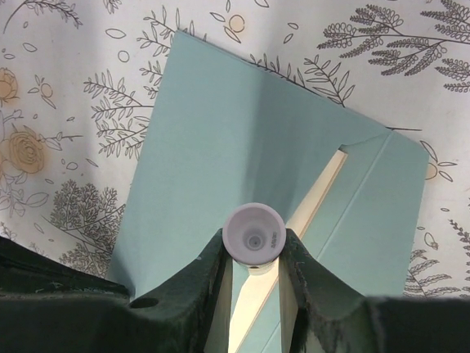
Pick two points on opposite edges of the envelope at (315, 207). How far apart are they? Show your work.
Real size ≈ 14.5 cm
Edge pixels: (140, 159), (412, 235)
Apparent size = √((412 − 140)² + (235 − 159)²) = 282 px
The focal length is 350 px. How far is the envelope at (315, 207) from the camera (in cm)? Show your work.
Depth = focal length × real size ÷ apparent size = 350 × 14.5 ÷ 282 = 18.0 cm
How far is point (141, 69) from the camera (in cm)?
17.8
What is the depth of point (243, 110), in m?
0.170
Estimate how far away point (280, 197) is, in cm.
17.8
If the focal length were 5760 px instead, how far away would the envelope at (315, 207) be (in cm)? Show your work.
Depth = focal length × real size ÷ apparent size = 5760 × 14.5 ÷ 282 = 296.2 cm
